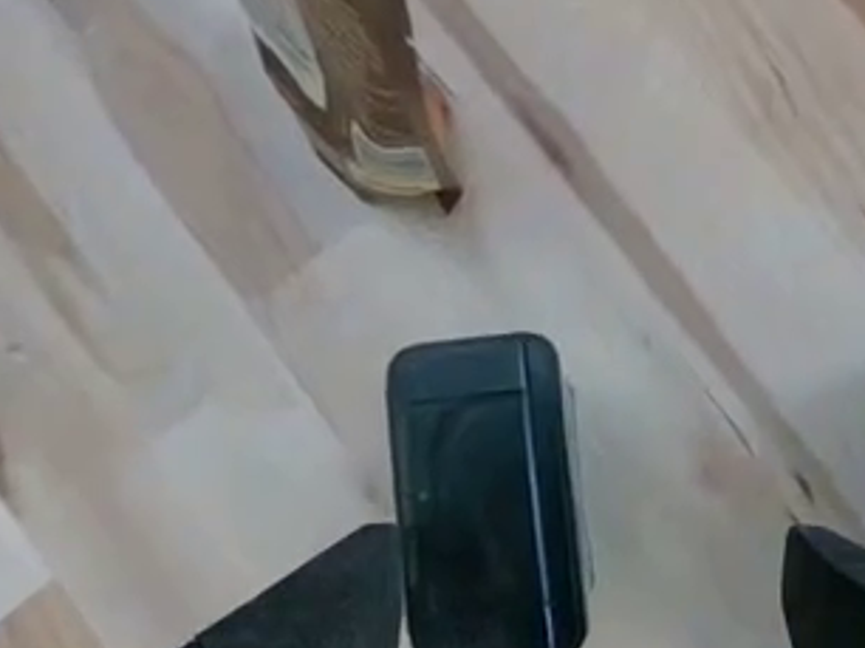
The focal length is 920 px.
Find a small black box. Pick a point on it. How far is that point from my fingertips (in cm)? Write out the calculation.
Where the fingertips would meet: at (601, 563), depth ≈ 10.9 cm
Small black box: at (487, 493), depth ≈ 15.8 cm
Ahead = object depth − fingertip depth = 15.8 − 10.9 = 4.9 cm
Right of the fingertips ≈ -1.5 cm
Down from the fingertips ≈ -0.4 cm
Total distance = √(ahead² + right² + down²) = √(4.9² + (-1.5)² + (-0.4)²) = 5.1 cm
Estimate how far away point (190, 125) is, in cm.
25.7
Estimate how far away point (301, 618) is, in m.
0.079
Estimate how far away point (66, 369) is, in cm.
25.5
